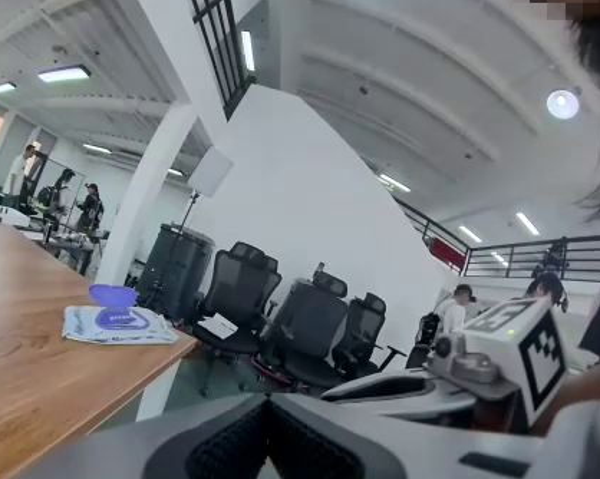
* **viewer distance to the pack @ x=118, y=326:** 30.0 centimeters
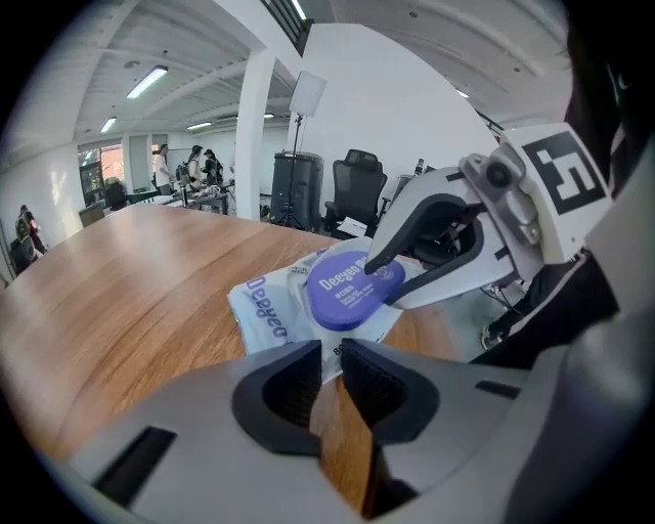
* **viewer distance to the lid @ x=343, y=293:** 12.1 centimeters
